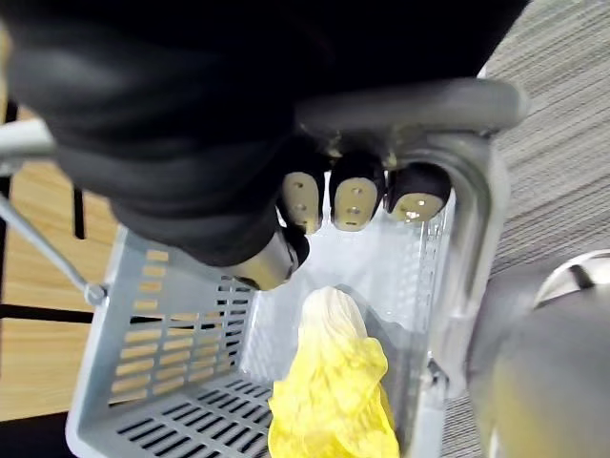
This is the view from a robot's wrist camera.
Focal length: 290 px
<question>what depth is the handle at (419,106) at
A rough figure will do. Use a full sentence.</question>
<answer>Along the camera's viewing axis, the handle at (419,106) is 6 cm out.</answer>
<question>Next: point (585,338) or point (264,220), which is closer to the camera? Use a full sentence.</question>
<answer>Between point (585,338) and point (264,220), the one that comes first in depth is point (264,220).</answer>
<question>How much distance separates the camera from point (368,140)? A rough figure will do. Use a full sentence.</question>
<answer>The depth at point (368,140) is 8 cm.</answer>
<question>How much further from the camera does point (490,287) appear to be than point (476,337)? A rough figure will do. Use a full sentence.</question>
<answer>Point (490,287) is more remote from the camera than point (476,337) by 3 cm.</answer>
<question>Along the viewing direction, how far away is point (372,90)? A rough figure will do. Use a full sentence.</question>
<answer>In camera coordinates, point (372,90) has a depth of 6 cm.</answer>
